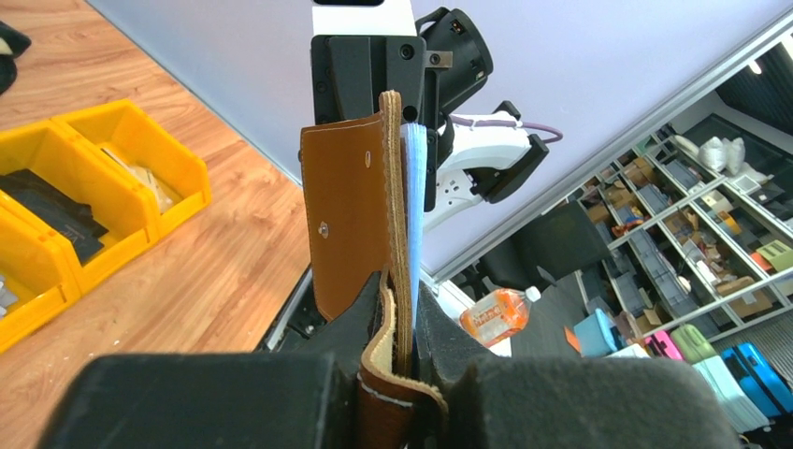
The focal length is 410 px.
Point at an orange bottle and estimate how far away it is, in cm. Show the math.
Location: (494, 318)
Endpoints: (490, 293), (516, 332)
Apparent size = sqrt((516 - 490)**2 + (332 - 293)**2) = 47 px
Physical size ~ 10.2 cm
Distance = focal length * physical size / apparent size = 410 * 10.2 / 47 = 89.0 cm
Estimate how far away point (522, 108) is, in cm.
80.2
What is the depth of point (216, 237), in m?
0.641
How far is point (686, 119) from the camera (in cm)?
551.1
